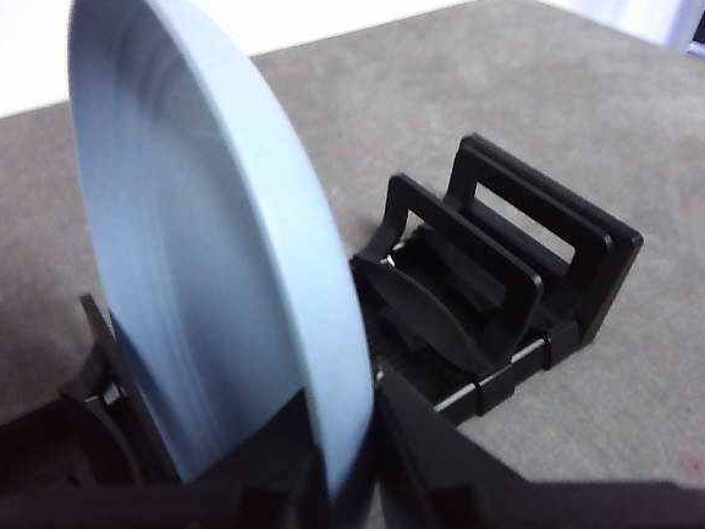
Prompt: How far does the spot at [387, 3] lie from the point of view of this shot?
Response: From where the picture was taken, the spot at [387, 3] is about 0.649 metres away.

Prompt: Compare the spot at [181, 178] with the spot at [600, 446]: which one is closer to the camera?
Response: The spot at [181, 178] and the spot at [600, 446] differ in depth, and the closer of them is the spot at [181, 178].

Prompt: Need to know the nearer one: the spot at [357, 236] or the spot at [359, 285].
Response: Depth-wise, of the spot at [357, 236] and the spot at [359, 285], the nearer is the spot at [359, 285].

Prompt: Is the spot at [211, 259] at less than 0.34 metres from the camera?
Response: yes

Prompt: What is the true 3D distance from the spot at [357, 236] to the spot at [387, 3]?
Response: The actual distance between the spot at [357, 236] and the spot at [387, 3] is close to 0.396 metres.

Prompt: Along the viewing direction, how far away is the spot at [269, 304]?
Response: From the viewpoint of this photo, the spot at [269, 304] is 0.159 metres away.

